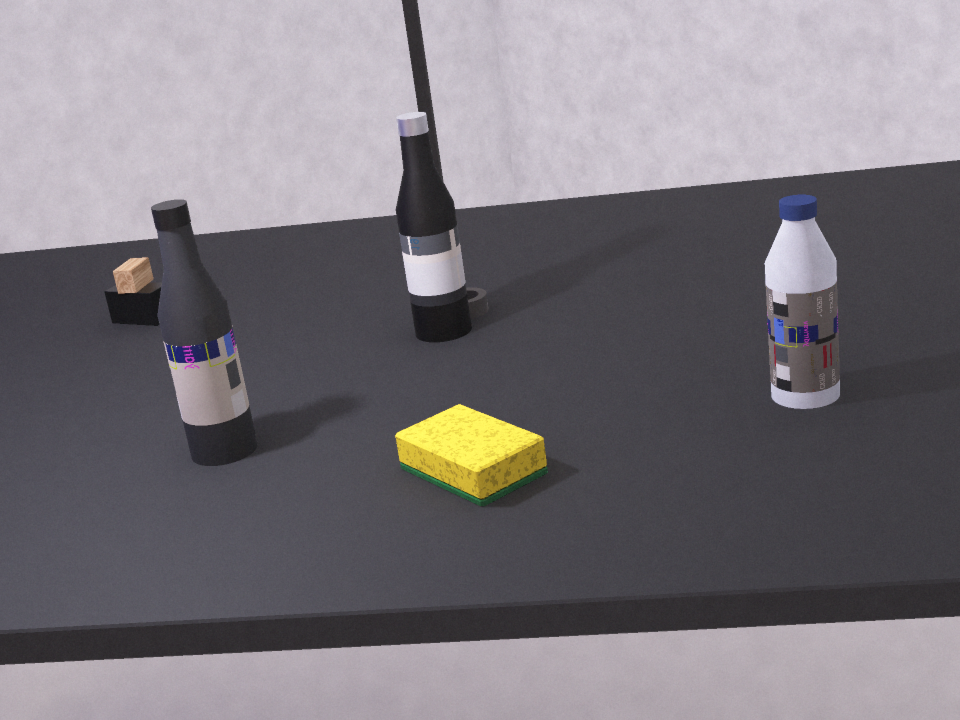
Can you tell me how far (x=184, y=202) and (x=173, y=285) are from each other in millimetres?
70

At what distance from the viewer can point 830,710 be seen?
6.991ft

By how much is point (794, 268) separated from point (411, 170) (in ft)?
1.377

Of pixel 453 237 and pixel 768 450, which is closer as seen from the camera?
pixel 768 450

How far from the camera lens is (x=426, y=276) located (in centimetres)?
135.3

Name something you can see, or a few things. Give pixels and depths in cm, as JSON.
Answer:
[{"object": "bottle", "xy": [200, 346], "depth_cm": 113.4}]

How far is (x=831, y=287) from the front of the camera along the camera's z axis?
1.096 m

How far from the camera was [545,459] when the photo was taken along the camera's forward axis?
1.077 meters

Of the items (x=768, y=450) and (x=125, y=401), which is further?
(x=125, y=401)

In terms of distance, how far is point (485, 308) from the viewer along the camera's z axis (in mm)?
1440

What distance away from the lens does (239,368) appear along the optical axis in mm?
1170

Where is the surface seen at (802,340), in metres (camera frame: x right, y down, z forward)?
(0.267, -0.016, 1.106)

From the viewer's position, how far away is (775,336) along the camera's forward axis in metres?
1.120

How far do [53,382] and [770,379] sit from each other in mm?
748

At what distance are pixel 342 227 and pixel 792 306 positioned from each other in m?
0.859

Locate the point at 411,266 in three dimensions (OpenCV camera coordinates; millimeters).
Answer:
(-70, -95, 1357)

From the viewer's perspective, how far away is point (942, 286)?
1.342 metres

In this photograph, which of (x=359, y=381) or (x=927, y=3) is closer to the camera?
(x=359, y=381)
